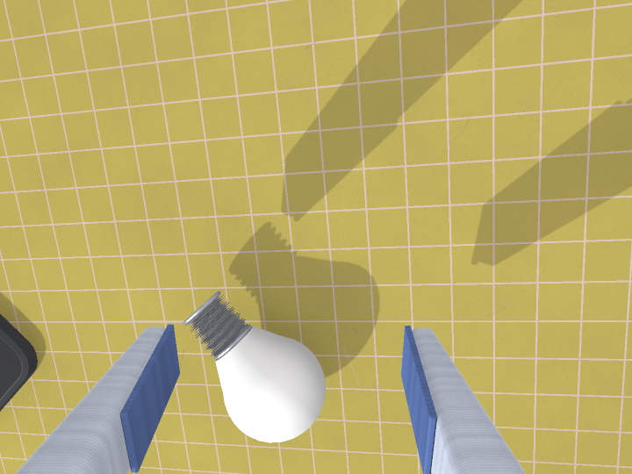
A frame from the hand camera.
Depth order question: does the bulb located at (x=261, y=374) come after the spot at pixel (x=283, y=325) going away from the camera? no
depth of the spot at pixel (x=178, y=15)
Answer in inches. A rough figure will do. 6 inches
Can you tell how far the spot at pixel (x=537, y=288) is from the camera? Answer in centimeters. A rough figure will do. 16 centimeters
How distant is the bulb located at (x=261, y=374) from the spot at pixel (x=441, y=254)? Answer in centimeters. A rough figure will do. 7 centimeters
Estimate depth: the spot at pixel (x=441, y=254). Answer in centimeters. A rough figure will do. 16 centimeters
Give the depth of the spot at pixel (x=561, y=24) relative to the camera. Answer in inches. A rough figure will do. 6 inches
